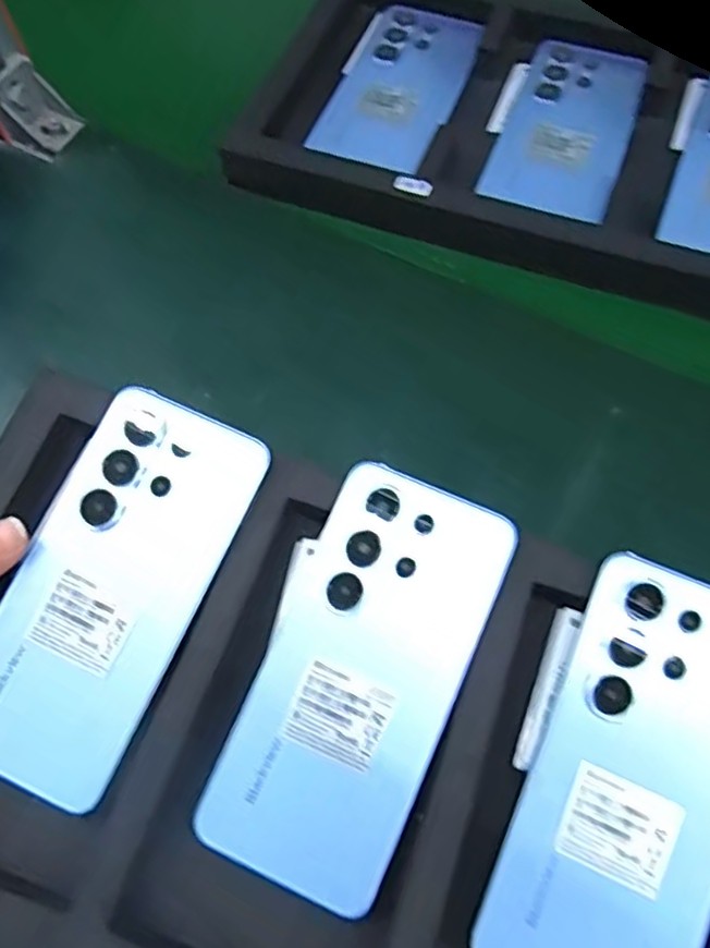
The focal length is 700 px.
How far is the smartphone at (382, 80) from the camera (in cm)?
47.0
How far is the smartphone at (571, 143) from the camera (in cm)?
45.2
